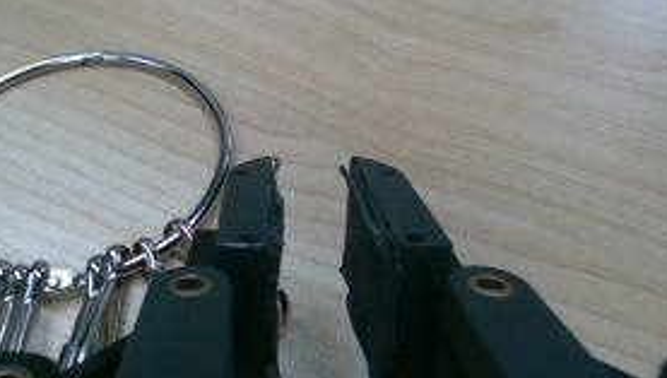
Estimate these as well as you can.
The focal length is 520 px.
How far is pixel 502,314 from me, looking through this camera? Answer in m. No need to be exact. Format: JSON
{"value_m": 0.07}

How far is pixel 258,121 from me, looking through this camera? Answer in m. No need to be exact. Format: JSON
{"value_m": 0.16}

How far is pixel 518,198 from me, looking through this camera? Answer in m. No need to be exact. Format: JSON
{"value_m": 0.16}

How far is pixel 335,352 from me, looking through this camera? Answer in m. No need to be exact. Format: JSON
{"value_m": 0.13}

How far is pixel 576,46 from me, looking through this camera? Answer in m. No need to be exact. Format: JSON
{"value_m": 0.20}

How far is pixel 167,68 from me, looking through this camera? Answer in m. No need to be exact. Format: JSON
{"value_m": 0.16}

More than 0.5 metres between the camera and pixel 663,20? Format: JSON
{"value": false}

